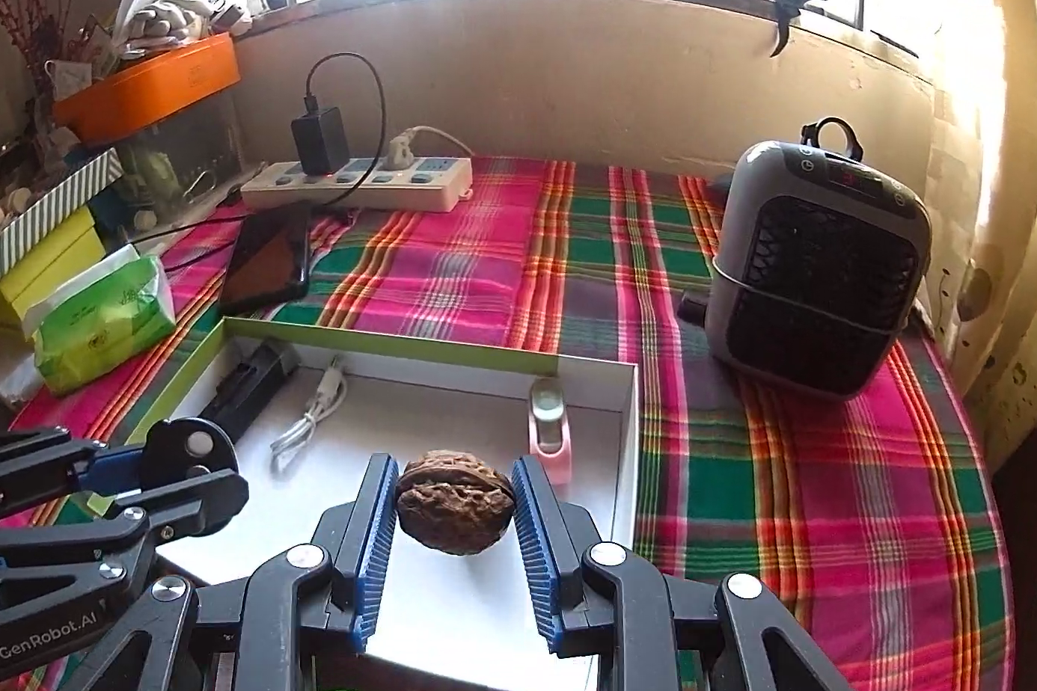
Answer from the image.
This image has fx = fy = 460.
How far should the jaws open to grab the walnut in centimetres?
Just about 2.9cm.
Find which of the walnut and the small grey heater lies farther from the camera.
It's the small grey heater.
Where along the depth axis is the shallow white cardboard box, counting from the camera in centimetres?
I'd estimate 16.2cm.
